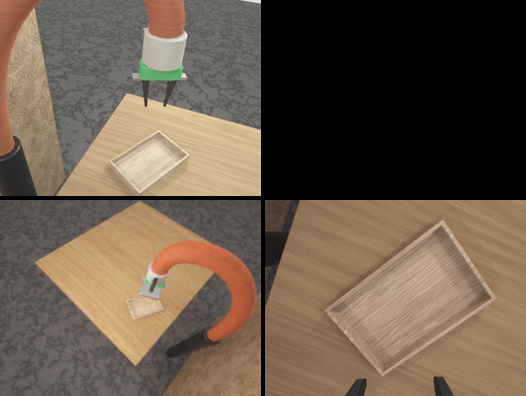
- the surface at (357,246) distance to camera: 0.293m
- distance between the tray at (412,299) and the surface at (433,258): 0.058m
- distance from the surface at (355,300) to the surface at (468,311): 0.142m
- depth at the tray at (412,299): 0.303m
